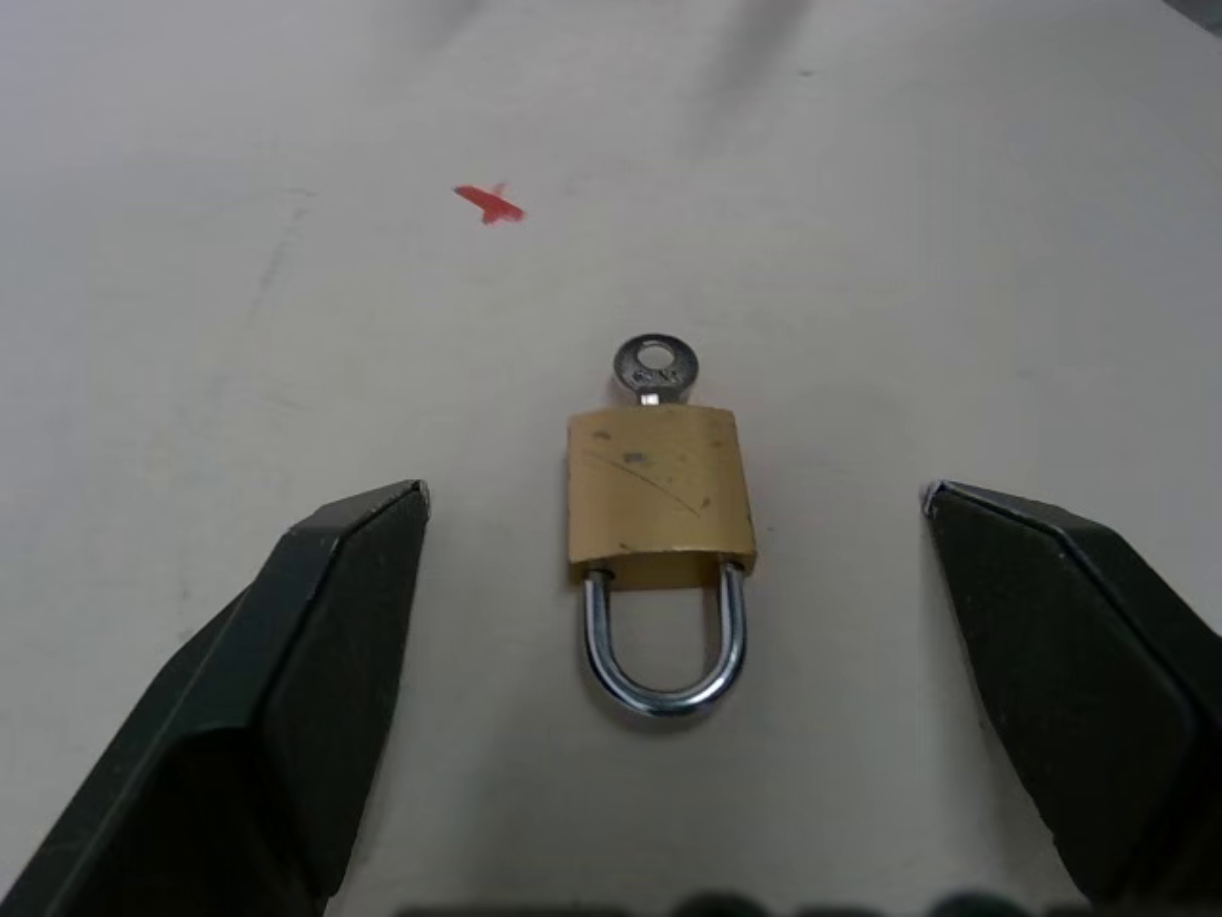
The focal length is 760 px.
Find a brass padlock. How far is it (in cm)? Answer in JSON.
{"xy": [659, 511], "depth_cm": 9.0}
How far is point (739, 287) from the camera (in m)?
0.129
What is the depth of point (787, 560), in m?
0.101
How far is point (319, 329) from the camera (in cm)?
12.3
